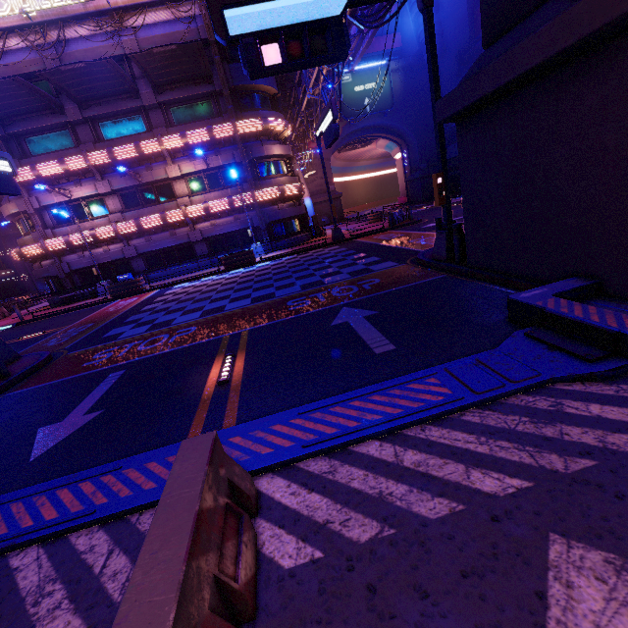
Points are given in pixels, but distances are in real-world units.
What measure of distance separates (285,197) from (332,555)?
25.6 meters

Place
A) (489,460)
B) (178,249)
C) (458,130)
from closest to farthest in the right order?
(489,460) < (458,130) < (178,249)

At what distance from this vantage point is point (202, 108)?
22.8 m

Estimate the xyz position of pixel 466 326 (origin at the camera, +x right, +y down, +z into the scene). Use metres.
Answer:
(2.63, 0.21, 5.41)

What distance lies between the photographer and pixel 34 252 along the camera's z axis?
22.4m

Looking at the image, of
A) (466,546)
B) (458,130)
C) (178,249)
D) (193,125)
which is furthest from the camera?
(178,249)

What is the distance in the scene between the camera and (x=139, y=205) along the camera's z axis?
23828 mm

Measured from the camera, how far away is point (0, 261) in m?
45.0

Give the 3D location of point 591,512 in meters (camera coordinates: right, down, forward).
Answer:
(1.97, 1.41, 2.23)

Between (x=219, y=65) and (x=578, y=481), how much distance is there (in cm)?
2769

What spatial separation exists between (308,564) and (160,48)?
24.0 m

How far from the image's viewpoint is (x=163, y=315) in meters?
12.4

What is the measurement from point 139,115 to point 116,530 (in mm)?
27247

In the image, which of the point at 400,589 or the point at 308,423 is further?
the point at 308,423

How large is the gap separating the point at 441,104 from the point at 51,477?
969 cm

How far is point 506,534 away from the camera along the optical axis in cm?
222

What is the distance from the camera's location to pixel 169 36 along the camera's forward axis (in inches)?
819

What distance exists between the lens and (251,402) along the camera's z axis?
15.4 feet

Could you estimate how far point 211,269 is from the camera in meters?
23.7

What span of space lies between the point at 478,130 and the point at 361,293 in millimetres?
4480

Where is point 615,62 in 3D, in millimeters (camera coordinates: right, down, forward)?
(3799, -3169, 3953)

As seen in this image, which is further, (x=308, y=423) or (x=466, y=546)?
(x=308, y=423)

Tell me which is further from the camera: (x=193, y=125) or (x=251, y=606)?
(x=193, y=125)
